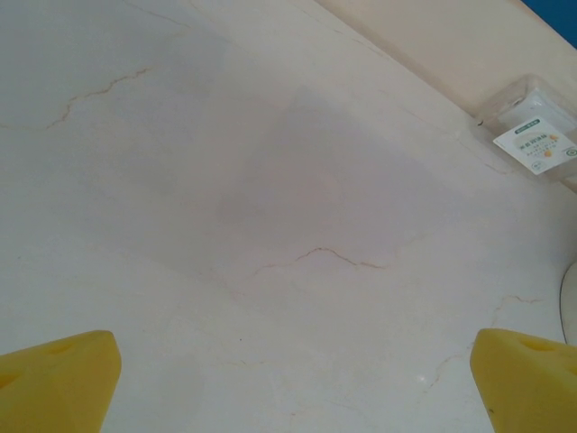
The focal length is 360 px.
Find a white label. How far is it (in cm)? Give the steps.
Pixel: (535, 143)
Opposite edges: (523, 164), (552, 126)
Apparent span = √((552 - 523)² + (164 - 126)²) = 48 px
Real span ≈ 6.0 cm
Depth = focal length · real span / apparent span = 360 · 6.0 / 48 = 45.0 cm
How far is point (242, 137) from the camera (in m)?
0.31
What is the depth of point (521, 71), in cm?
42.5
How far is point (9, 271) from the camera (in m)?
0.21
